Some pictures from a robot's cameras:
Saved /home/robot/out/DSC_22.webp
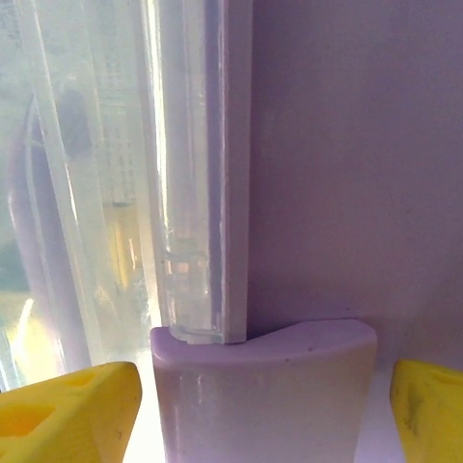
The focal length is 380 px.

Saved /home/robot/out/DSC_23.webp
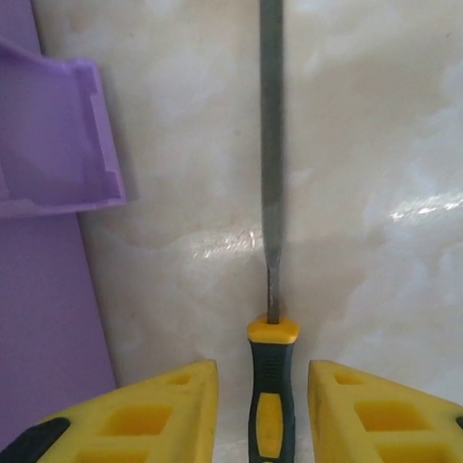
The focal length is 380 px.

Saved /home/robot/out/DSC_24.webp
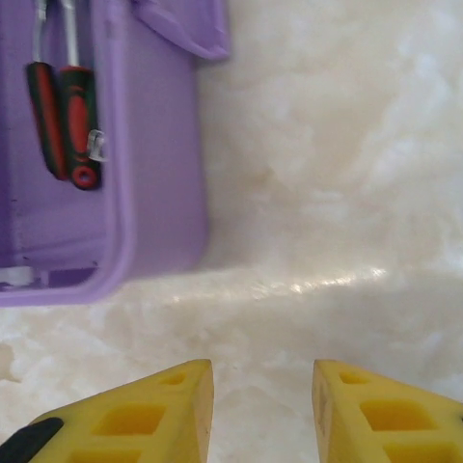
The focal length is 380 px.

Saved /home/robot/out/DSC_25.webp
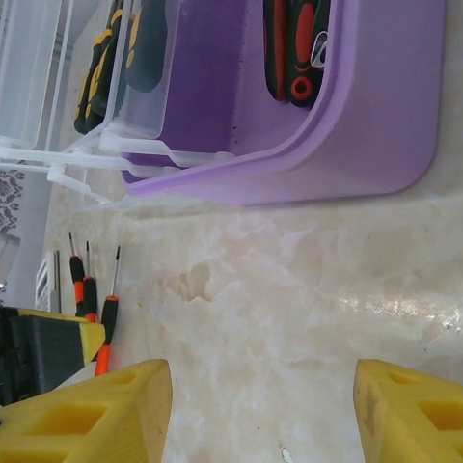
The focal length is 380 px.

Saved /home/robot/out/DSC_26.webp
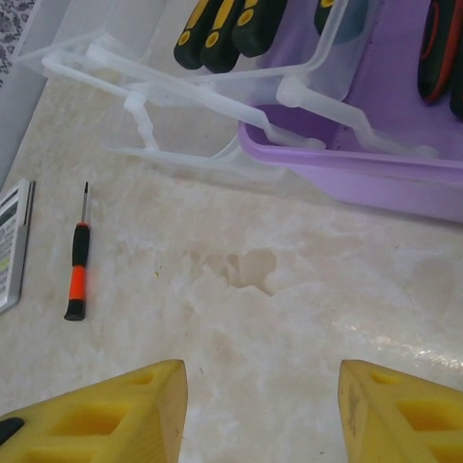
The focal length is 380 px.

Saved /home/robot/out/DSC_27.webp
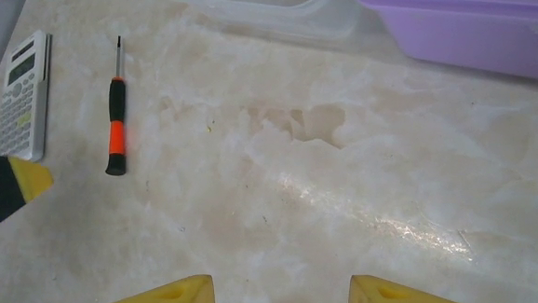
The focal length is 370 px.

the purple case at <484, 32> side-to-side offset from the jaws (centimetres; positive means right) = +8.3
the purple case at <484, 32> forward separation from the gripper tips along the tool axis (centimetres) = 8.6
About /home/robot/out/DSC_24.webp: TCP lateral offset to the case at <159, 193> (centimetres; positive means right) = -4.0
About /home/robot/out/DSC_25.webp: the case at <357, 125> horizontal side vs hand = right
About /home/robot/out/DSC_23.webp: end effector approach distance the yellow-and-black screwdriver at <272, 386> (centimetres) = 2.1
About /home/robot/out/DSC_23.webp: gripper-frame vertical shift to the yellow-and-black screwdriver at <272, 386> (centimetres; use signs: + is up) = -2.6
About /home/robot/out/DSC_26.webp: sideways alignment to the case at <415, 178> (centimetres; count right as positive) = +4.8
